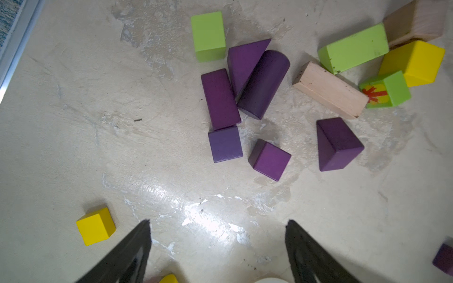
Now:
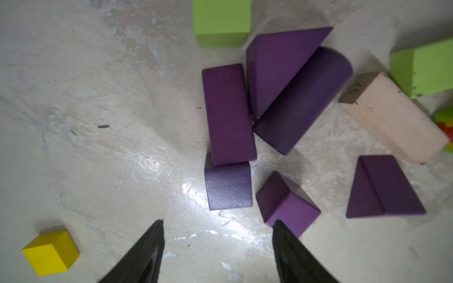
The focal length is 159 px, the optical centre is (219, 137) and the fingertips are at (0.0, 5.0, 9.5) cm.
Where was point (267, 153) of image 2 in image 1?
[251, 126]
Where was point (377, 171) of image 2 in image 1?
[329, 128]
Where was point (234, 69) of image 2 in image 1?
[221, 72]
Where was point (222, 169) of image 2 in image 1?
[218, 130]
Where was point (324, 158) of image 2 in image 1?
[292, 125]
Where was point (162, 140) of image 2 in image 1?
[178, 125]
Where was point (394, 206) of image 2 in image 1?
[341, 145]
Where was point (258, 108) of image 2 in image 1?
[237, 90]
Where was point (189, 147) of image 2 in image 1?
[196, 128]
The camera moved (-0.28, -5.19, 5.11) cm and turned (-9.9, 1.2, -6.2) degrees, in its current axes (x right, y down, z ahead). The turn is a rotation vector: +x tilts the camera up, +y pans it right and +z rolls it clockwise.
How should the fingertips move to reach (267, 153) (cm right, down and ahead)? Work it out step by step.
In image 1: (251, 126)
Lens distortion: small
Without the rotation = (251, 126) rotated by (9.9, -1.2, 6.2) degrees = (251, 101)
Shift in y = 101 - 153 = -52 px
Pixels from centre = 101 - 137 = -36 px
Depth = (focal length * move down - pixels from centre * move ahead) / shift = (159 * (-5.19) - (-36) * 5.11) / (-52) = (-825.21 - (-183.96)) / (-52) = -641.25 / (-52) = 12.3 cm
Right of the camera = (x - centre x) * depth / focal length = (267 - 219) * 12.3 / 159 = 3.7 cm
Down from the camera = (y - centre y) * depth / focal length = (153 - 137) * 12.3 / 159 = 1.2 cm
From the fingertips = (right, down, depth) - fingertips = (3.7, 1.2, 12.3) - (0.0, 5.0, 9.5) = (3.7, -3.8, 2.8) cm
Would the fingertips close on that exact spot? no
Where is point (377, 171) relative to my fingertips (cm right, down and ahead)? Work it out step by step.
In image 1: (329, 128)
Lens distortion: small
Without the rotation = (329, 128) rotated by (9.9, -1.2, 6.2) degrees = (328, 112)
Shift in y = 112 - 171 = -59 px
Pixels from centre = 112 - 137 = -25 px
Depth = (focal length * move down - pixels from centre * move ahead) / shift = (159 * (-5.19) - (-25) * 5.11) / (-59) = (-825.21 - (-127.75)) / (-59) = -697.46 / (-59) = 11.8 cm
Right of the camera = (x - centre x) * depth / focal length = (377 - 219) * 11.8 / 159 = 11.7 cm
Down from the camera = (y - centre y) * depth / focal length = (171 - 137) * 11.8 / 159 = 2.5 cm
From the fingertips = (right, down, depth) - fingertips = (11.7, 2.5, 11.8) - (0.0, 5.0, 9.5) = (11.7, -2.5, 2.3) cm
Would the fingertips close on that exact spot? no
